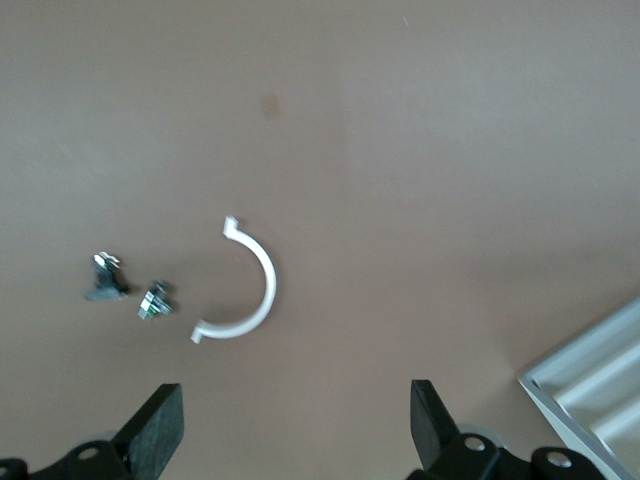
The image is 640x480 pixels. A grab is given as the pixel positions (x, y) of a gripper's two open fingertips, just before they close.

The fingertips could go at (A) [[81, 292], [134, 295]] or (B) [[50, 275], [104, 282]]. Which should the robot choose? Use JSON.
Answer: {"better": "A", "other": "finger_hits_object"}

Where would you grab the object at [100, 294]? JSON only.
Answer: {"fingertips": [[90, 276], [133, 281]]}

